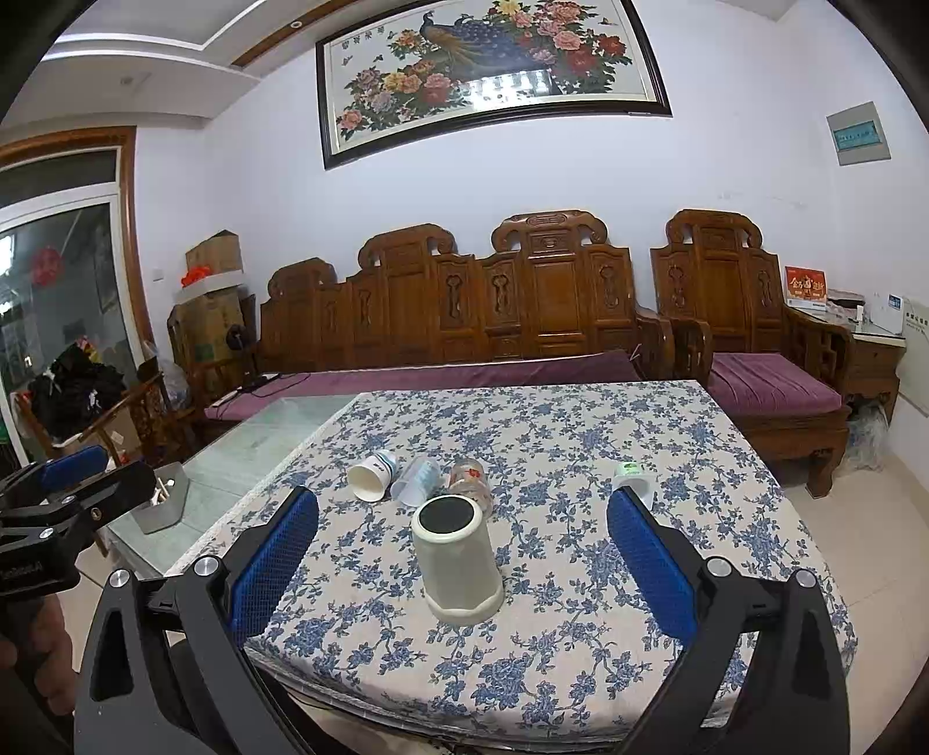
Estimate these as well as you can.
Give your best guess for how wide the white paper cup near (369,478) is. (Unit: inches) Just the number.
2.6
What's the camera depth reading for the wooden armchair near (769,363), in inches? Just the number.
41.2
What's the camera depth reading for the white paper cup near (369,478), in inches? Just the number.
22.3
